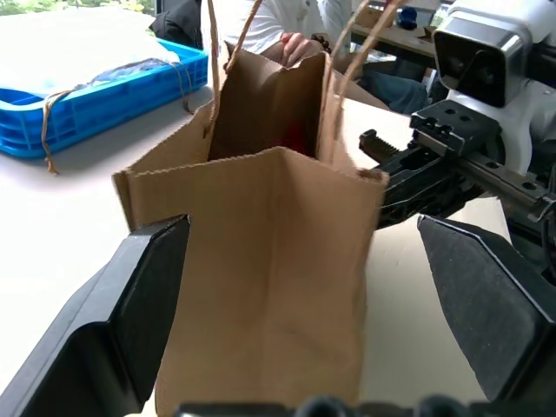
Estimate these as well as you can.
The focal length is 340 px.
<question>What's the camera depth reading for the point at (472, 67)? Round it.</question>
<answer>approx. 17 centimeters</answer>
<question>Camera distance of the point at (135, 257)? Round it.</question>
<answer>approx. 7 centimeters</answer>
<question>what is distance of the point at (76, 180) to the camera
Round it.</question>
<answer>approx. 33 centimeters</answer>
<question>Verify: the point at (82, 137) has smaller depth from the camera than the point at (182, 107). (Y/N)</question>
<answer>Y</answer>
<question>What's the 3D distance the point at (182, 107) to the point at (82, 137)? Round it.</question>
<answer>approx. 17 centimeters</answer>
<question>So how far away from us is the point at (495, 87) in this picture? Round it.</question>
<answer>approx. 17 centimeters</answer>
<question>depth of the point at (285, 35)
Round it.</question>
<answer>approx. 85 centimeters</answer>
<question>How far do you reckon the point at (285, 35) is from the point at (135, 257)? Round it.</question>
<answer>approx. 89 centimeters</answer>
